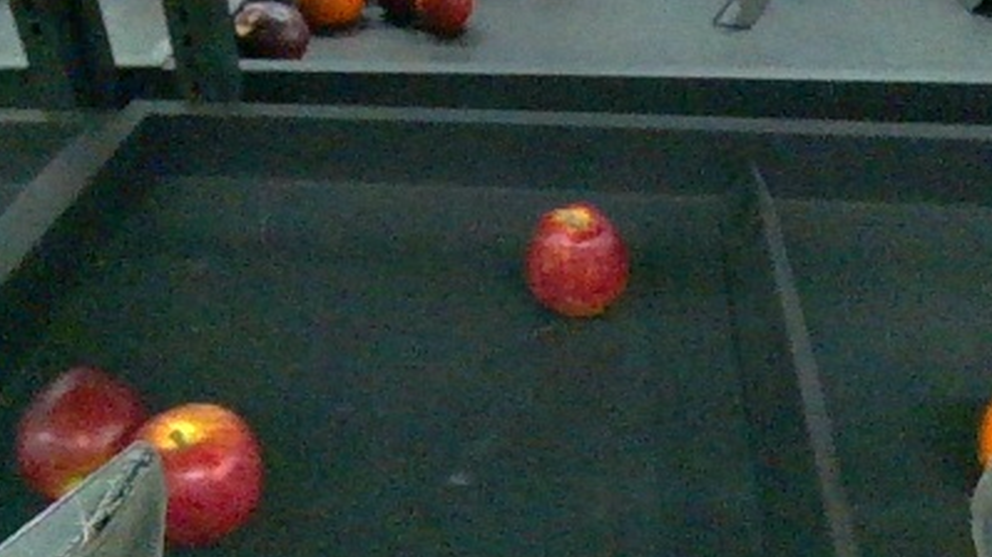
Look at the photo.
is the reddish fruit at (578, 264) over 3 centimetres wide
Yes or no? Yes
